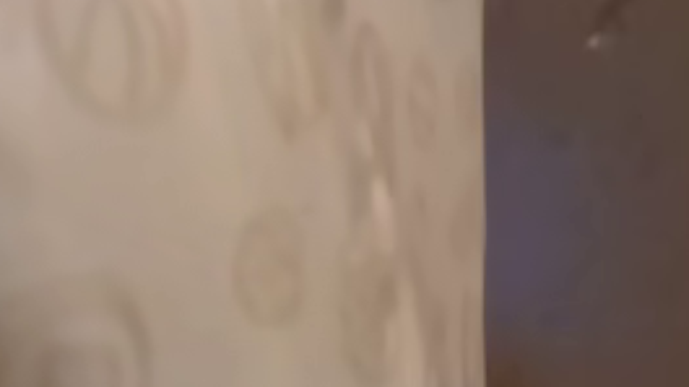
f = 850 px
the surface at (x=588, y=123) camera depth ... 24.6 cm
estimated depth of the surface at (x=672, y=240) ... 24.6 cm
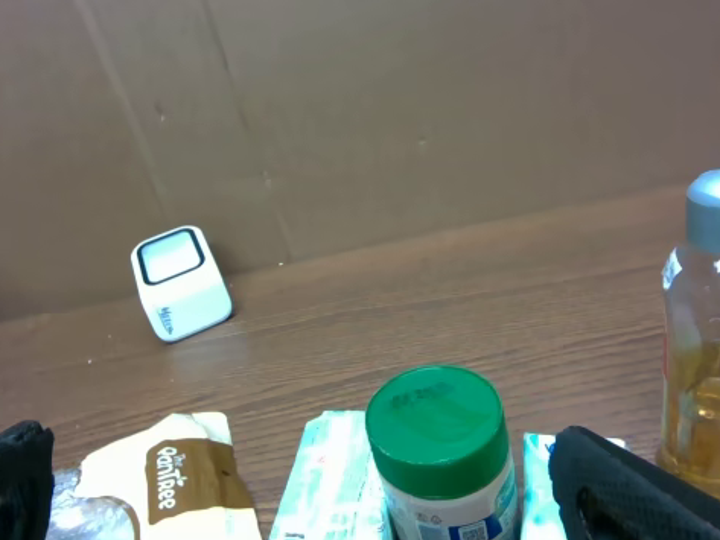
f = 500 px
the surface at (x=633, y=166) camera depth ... 57.3 cm
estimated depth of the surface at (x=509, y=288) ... 47.4 cm
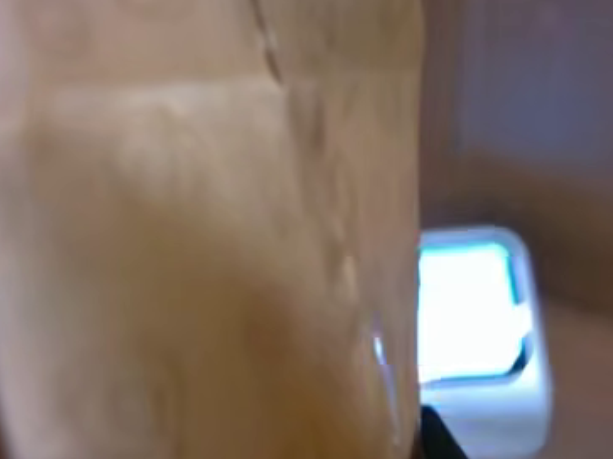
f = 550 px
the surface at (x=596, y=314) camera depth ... 37.4 cm
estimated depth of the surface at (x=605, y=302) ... 37.7 cm
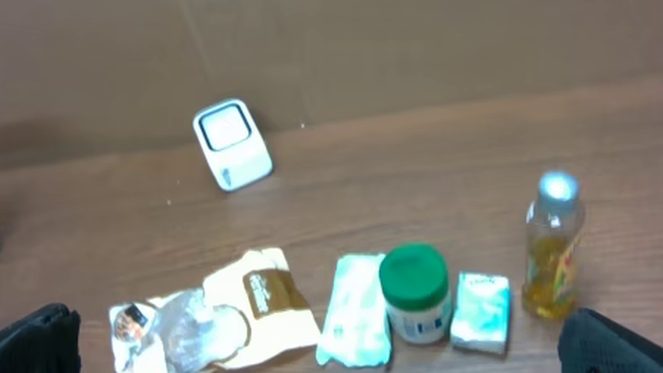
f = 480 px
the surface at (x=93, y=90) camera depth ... 83.9 cm
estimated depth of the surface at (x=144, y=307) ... 59.1 cm
